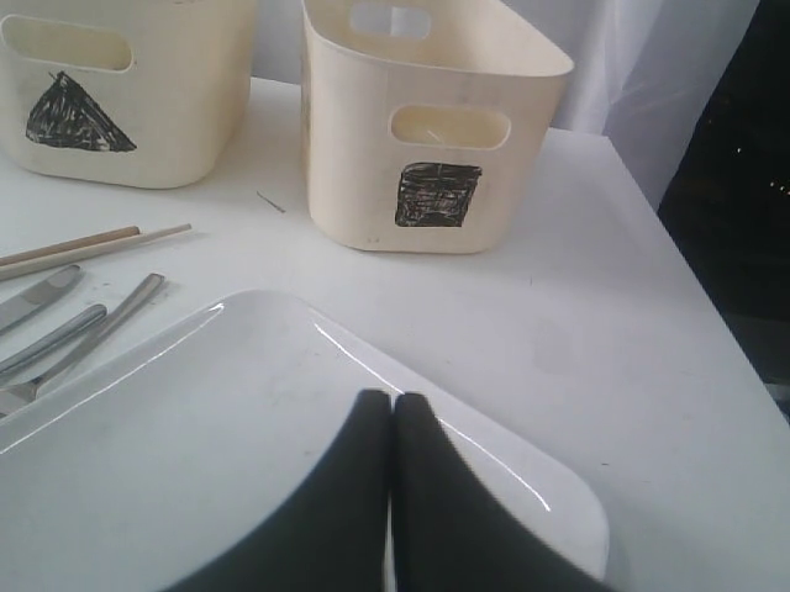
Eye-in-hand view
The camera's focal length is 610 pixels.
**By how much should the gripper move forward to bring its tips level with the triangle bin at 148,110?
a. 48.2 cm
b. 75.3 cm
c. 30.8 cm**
c

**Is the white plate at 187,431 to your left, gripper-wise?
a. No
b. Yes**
b

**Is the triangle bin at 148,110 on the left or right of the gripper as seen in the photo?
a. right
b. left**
b

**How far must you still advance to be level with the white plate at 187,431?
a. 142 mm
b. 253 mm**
a

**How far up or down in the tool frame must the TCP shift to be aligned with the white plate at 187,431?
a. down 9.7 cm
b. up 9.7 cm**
a

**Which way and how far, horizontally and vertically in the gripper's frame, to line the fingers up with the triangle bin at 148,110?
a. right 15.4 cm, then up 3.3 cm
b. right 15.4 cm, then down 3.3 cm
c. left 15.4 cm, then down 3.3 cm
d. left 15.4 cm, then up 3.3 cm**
d

